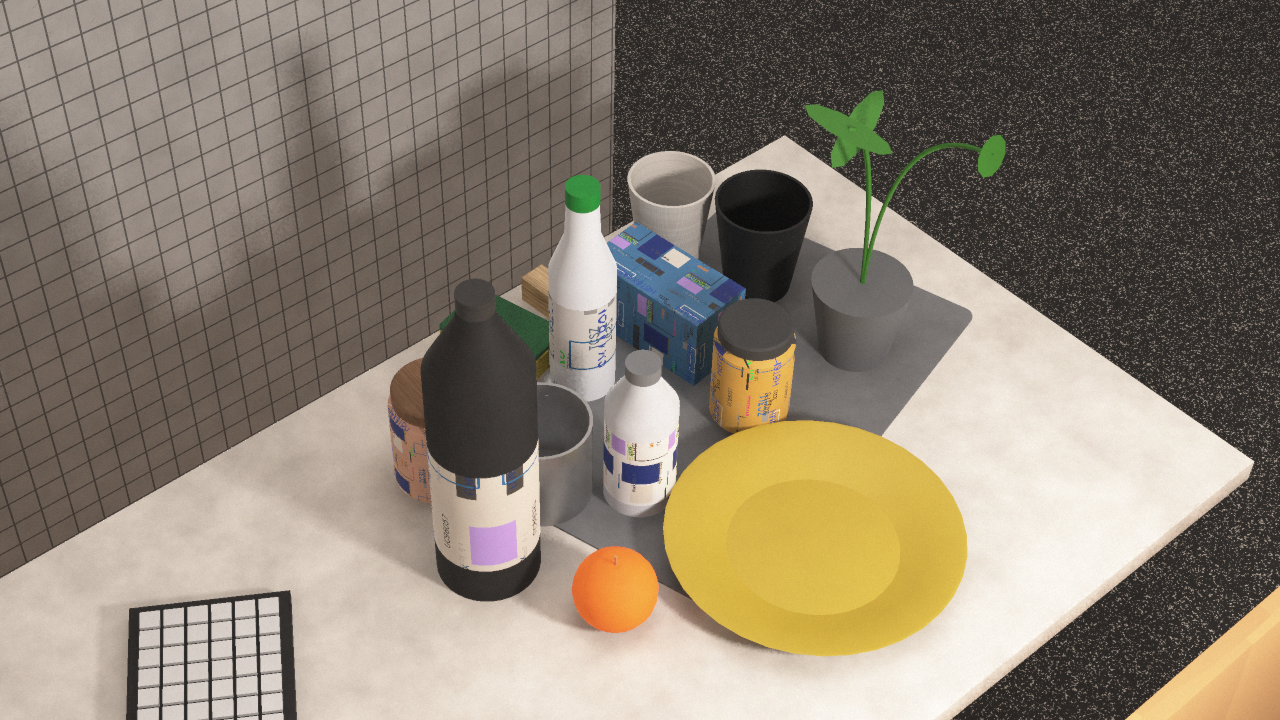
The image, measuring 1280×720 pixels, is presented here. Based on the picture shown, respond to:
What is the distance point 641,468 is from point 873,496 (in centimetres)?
21.3

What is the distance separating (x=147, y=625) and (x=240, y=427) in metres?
0.622

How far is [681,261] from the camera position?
1793 mm

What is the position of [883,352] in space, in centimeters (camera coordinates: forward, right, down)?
(179.8, 22.5, -0.7)

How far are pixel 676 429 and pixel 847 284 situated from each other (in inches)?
9.69

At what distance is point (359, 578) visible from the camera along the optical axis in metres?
1.628

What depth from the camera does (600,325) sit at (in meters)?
1.710

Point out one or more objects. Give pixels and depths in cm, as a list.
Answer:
- bottle (640, 438): 160.7 cm

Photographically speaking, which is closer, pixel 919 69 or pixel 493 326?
pixel 493 326

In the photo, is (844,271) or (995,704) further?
(995,704)

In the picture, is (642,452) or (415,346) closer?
(642,452)

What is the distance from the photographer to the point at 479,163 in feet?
7.212

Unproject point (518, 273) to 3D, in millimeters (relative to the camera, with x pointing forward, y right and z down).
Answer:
(2364, -147, -105)

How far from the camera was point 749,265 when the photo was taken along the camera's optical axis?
1.824m

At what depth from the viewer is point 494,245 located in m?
2.301

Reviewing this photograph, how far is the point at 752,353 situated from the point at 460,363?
12.77 inches

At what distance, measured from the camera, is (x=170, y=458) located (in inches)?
83.58

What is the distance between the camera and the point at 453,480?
4.964ft
